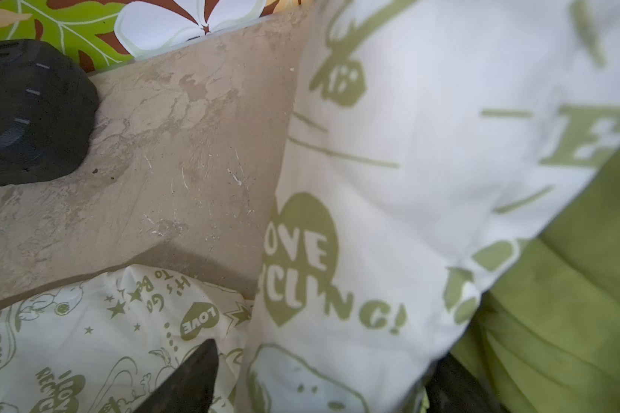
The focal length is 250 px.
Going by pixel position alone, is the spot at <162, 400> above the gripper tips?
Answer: No.
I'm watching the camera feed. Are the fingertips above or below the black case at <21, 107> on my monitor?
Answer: In the photo, the fingertips are below the black case at <21, 107>.
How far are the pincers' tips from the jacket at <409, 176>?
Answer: 74 millimetres in a straight line.
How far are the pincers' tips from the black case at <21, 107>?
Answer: 348 millimetres in a straight line.
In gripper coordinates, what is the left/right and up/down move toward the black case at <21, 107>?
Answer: Go 283 millimetres to the left and 64 millimetres up.
